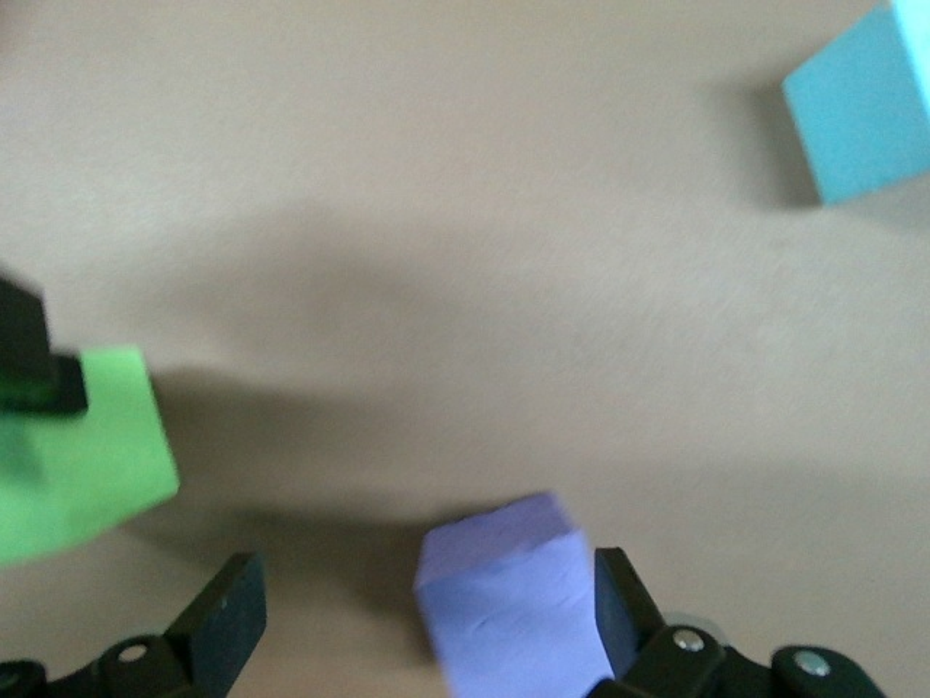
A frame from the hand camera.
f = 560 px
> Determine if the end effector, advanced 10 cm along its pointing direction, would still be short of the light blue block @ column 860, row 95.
No.
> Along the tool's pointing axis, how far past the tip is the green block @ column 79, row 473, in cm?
Around 1.0 cm forward.
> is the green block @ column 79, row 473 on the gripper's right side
No.
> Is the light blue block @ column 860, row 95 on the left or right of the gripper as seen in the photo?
Right, I think.
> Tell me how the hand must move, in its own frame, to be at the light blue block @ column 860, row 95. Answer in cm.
The gripper should go 15.7 cm right, 14.9 cm up and 6.0 cm forward.
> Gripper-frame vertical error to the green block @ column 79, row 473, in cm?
For the arm to point straight at the green block @ column 79, row 473, its up/down shift in the gripper's own frame is 2.2 cm up.
